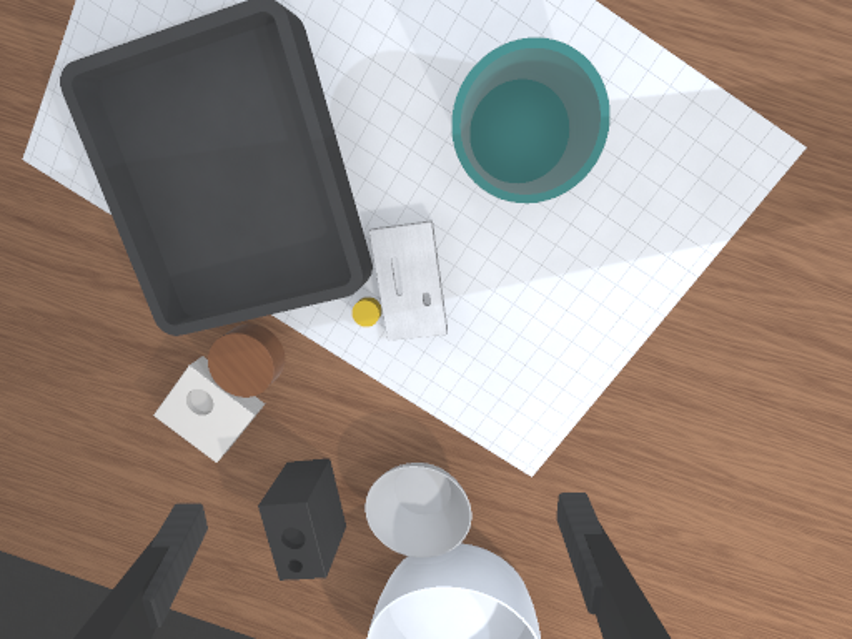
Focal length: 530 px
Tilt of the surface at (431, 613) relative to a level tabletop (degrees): 0°
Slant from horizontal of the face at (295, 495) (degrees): 89°
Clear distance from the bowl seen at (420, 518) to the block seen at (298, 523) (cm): 3.5 cm
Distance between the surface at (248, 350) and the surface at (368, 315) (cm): 10.2 cm
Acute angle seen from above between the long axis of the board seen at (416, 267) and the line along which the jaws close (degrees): 83°
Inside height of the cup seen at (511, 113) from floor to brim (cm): 10.3 cm
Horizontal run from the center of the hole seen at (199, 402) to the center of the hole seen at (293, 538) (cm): 13.2 cm
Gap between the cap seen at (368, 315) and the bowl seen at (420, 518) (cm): 11.8 cm
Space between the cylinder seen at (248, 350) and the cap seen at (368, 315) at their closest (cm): 7.2 cm
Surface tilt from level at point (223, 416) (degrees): 0°
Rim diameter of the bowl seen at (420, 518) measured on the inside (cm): 8.7 cm
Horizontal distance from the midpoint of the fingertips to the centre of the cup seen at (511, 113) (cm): 10.7 cm
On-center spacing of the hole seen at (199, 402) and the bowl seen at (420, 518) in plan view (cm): 20.7 cm
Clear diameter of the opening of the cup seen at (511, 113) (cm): 7.3 cm
